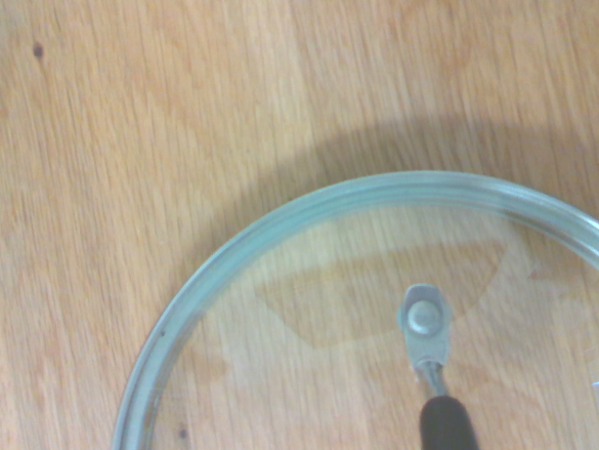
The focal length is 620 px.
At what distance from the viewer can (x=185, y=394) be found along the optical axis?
209mm

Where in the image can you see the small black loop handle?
(445, 438)

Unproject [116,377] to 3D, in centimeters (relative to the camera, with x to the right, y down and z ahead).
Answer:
(-6.2, 5.2, 21.2)

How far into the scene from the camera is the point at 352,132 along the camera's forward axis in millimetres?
209

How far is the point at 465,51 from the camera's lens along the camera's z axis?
208 millimetres

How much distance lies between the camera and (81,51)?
0.215 meters

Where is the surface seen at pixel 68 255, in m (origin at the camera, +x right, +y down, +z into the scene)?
(-0.079, 0.011, 0.214)

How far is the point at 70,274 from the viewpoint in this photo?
0.213m

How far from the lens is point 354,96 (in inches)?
8.23

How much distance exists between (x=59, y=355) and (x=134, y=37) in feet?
0.366

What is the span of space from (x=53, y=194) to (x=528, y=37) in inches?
6.62

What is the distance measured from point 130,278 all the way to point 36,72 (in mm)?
78

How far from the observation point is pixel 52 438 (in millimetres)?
213

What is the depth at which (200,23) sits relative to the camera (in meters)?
0.213

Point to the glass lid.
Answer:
(307, 321)

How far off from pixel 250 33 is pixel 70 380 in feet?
0.436
